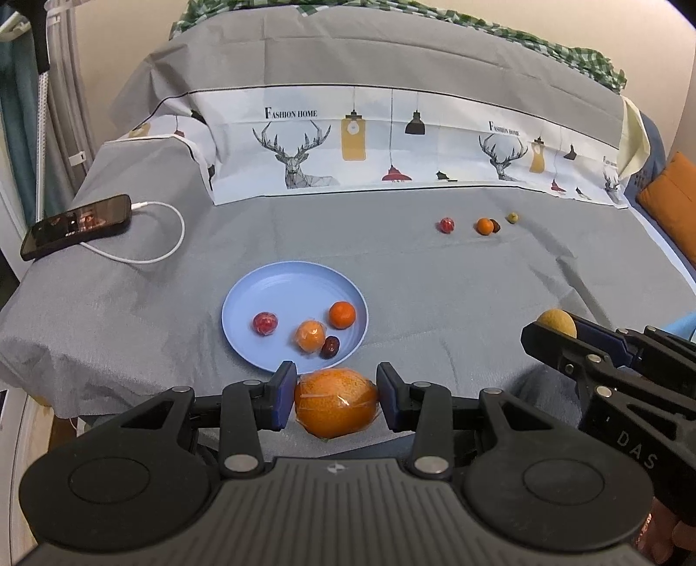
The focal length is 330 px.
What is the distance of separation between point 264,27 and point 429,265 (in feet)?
2.214

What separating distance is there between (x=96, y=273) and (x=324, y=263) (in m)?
0.363

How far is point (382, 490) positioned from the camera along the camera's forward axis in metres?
0.053

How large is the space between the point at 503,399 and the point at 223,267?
1.598 feet

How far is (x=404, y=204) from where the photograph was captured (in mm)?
701

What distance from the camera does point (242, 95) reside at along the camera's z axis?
63.5 centimetres

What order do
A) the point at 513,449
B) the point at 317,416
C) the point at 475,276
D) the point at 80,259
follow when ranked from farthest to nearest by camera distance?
the point at 475,276
the point at 80,259
the point at 317,416
the point at 513,449

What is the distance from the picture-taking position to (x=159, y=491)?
0.046 m

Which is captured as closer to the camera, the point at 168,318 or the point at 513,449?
the point at 513,449

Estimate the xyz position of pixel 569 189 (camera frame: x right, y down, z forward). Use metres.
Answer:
(0.827, -0.364, 0.905)

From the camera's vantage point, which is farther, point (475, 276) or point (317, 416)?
point (475, 276)

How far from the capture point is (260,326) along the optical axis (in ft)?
1.362

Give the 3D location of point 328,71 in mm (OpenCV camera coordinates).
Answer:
(-25, -531, 653)

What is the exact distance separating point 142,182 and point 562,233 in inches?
36.19

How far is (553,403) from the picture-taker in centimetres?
30.6

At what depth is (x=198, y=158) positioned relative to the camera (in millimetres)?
562

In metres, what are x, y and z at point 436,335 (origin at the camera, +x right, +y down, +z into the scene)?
(0.144, 0.065, 0.458)

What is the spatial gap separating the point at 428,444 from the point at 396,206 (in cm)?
67.6

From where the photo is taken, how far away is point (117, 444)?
0.056 meters

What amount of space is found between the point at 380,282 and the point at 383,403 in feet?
1.373

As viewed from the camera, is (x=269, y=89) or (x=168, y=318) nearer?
(x=168, y=318)

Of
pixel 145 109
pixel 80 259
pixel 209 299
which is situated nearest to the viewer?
pixel 80 259

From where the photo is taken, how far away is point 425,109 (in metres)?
0.736
